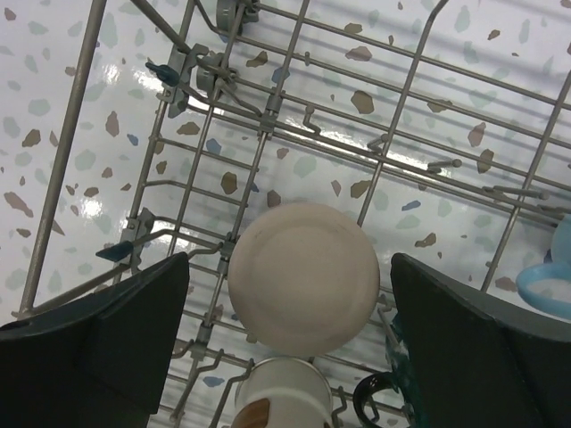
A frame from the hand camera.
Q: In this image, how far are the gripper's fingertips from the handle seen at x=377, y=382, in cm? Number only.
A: 16.5
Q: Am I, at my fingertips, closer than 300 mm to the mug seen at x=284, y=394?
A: yes
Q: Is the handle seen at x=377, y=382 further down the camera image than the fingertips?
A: yes
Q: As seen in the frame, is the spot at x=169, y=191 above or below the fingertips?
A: above
